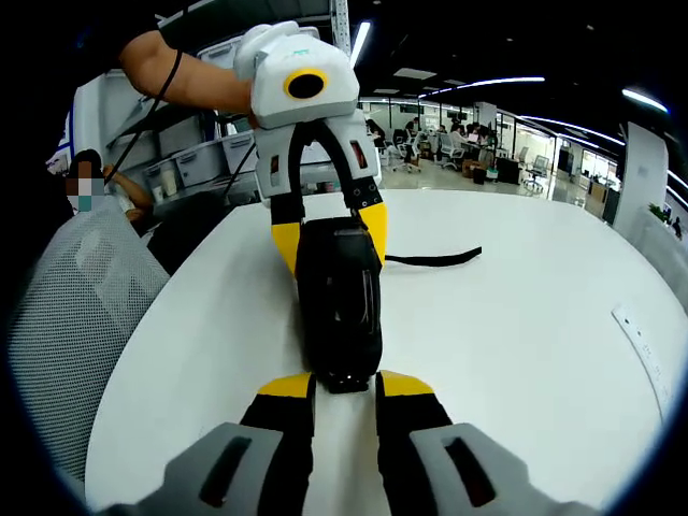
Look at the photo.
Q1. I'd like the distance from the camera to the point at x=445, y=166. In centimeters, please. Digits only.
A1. 442.9

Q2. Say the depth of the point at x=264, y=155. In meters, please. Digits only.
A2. 0.154

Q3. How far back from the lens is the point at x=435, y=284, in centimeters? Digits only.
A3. 21.3

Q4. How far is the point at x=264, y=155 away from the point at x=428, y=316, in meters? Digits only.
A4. 0.185

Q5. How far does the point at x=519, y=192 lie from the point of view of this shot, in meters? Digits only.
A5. 3.164

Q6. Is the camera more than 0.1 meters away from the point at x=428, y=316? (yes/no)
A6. Yes

